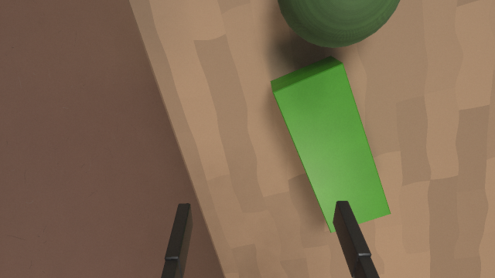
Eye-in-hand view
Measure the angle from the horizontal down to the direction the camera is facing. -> 68°
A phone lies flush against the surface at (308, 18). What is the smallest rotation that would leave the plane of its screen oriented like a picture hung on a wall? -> 40°
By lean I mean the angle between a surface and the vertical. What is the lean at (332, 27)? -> 48°
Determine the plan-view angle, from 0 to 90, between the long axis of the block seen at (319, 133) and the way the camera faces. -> 27°
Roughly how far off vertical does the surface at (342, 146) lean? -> 90°
